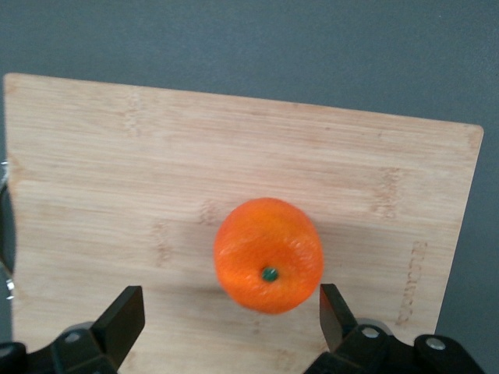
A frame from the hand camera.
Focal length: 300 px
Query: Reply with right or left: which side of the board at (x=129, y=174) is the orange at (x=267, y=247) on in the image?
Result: right
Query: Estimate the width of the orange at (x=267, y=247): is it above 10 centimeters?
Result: No.
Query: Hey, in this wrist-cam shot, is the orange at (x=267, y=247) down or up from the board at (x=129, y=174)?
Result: down
